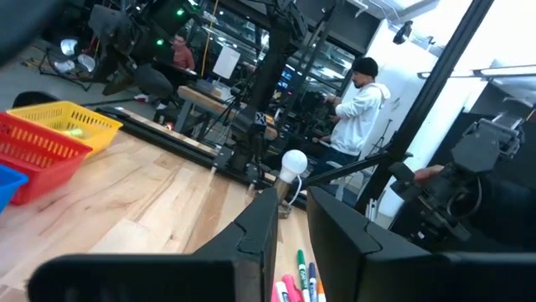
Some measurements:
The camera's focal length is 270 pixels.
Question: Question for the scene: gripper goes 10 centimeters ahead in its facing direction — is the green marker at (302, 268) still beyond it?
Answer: Yep.

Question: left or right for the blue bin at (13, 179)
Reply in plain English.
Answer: Compared with the jaws, the blue bin at (13, 179) is off to the left.

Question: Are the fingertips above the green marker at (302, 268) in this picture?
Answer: Yep.

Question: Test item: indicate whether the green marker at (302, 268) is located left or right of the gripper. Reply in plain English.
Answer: To center on the green marker at (302, 268), the arm must translate right.

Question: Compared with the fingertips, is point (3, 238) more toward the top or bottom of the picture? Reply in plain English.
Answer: Point (3, 238) is nearer the bottom of the picture than the fingertips.

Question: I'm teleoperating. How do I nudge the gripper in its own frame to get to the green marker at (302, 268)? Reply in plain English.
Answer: In the end effector's own frame, reaching the green marker at (302, 268) takes a move of 4.4 centimeters right, 27.8 centimeters down and 26.3 centimeters forward.

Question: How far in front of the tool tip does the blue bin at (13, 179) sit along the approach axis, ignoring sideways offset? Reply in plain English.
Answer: Ignoring sideways offset, the blue bin at (13, 179) is ahead of the fingertips along the gripper's pointing direction by 15.6 centimeters.

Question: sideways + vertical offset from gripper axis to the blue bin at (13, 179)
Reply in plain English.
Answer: The in-plane displacement from the gripper axis to the blue bin at (13, 179) amounts to 27.7 centimeters left and 6.5 centimeters down.

